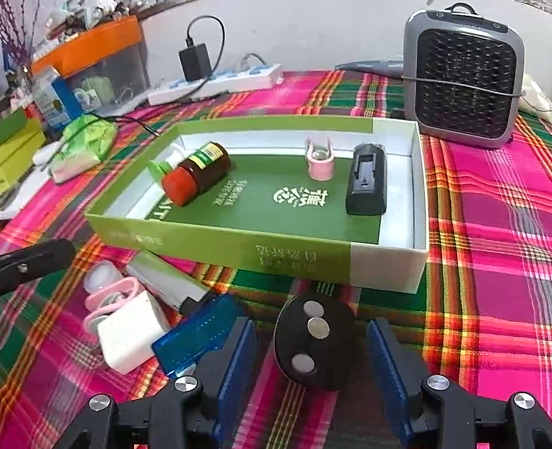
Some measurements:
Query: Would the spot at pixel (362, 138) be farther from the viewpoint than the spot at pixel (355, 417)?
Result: yes
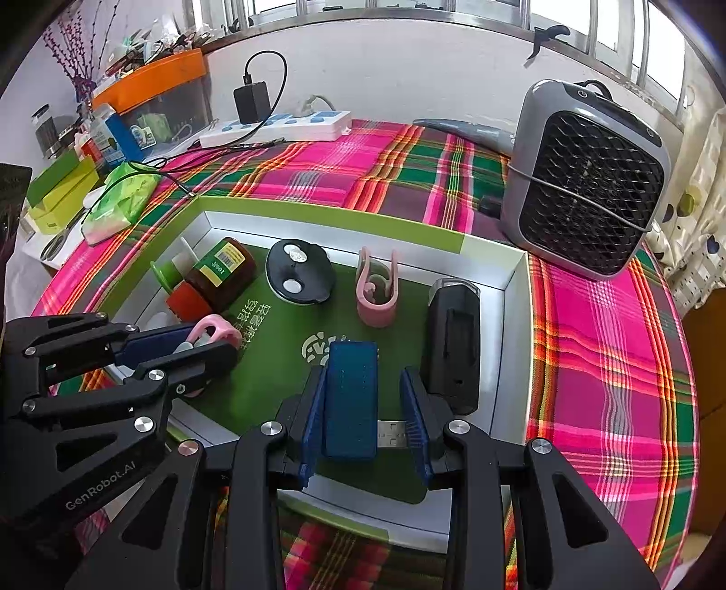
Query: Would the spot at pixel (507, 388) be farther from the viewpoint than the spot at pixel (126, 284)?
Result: no
